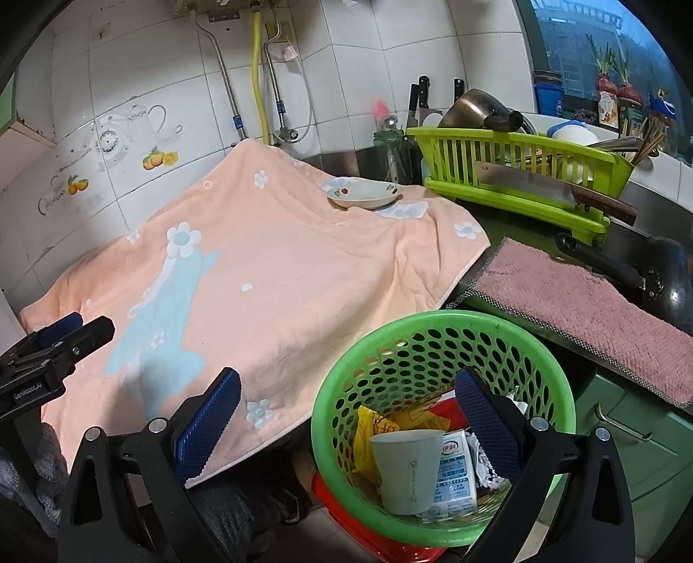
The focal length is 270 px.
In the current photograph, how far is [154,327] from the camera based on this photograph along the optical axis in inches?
14.16

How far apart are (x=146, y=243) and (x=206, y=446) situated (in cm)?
66.2

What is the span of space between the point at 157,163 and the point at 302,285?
1.823 feet

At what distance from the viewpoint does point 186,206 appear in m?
0.58

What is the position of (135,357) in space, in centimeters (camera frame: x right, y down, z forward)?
(-31.8, 9.7, 30.5)

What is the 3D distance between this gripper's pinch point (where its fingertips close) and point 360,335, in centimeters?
23.8

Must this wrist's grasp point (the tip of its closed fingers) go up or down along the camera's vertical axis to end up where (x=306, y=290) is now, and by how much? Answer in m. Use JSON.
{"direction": "up", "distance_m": 0.042}

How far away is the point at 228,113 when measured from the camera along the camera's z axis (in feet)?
1.87

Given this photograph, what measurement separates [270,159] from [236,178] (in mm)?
101

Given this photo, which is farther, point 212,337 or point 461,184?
point 461,184

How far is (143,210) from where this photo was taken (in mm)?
523

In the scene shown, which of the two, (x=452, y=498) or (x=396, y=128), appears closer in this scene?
(x=452, y=498)

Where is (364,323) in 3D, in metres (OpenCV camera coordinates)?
(0.026, 0.040, 0.361)

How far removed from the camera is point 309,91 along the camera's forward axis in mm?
674

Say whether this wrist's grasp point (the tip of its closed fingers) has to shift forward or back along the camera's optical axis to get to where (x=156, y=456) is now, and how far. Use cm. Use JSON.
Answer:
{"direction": "back", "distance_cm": 8.0}

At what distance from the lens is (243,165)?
59.9 centimetres

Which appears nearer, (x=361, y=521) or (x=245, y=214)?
(x=361, y=521)

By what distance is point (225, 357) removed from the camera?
0.929 feet

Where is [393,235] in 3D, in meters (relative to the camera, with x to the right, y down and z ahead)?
(0.071, -0.088, 0.386)

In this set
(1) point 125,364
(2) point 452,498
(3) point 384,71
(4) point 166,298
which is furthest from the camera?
(3) point 384,71

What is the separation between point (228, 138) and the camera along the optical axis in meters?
0.61

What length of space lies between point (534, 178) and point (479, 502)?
0.47m

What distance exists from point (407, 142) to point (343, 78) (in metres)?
0.28

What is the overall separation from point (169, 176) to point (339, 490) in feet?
2.46

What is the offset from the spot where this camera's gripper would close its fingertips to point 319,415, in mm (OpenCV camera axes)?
(-26, 83, 115)

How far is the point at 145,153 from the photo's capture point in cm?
46.7

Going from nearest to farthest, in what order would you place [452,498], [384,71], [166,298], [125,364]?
1. [452,498]
2. [125,364]
3. [166,298]
4. [384,71]
